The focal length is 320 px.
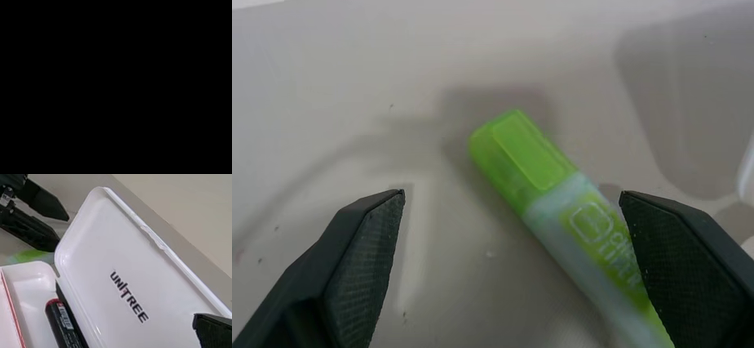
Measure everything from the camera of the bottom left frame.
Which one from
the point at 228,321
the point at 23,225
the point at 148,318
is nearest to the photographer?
the point at 228,321

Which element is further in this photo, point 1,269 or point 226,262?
point 226,262

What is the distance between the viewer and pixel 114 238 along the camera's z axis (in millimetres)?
249

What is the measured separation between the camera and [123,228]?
0.24m

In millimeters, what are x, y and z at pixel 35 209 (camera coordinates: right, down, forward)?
(-95, -62, 377)

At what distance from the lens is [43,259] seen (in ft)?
1.09

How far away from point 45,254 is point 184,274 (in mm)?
187

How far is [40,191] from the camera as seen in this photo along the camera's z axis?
0.38 m

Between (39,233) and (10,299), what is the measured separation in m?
0.10

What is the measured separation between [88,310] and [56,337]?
0.119 ft

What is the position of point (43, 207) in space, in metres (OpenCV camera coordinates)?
(-0.086, -0.063, 0.375)

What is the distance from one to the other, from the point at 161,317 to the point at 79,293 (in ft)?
0.29

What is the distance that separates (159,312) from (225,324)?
112mm

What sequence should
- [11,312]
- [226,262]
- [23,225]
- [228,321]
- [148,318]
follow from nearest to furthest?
[228,321] < [148,318] < [11,312] < [23,225] < [226,262]

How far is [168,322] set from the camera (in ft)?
0.64

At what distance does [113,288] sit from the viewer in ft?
0.79

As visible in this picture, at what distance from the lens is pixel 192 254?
1.358ft

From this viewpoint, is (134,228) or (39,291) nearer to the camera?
(134,228)

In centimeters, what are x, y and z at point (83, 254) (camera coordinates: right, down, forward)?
(-2.8, -0.5, 27.6)

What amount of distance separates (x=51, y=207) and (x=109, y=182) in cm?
20.5

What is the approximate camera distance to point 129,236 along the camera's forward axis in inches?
9.31

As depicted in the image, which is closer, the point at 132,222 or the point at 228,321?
the point at 228,321

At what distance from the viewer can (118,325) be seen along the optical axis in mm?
228
